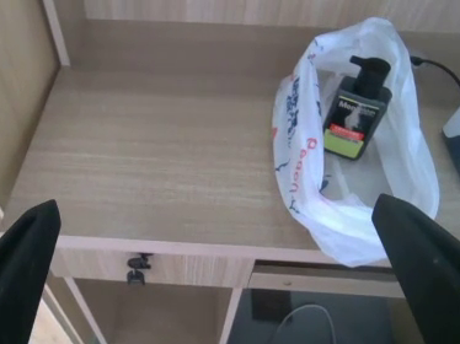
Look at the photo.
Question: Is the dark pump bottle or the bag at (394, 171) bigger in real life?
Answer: bag

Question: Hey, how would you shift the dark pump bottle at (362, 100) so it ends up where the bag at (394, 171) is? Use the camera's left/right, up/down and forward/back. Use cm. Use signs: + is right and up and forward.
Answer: [4.6, -8.2, 1.6]

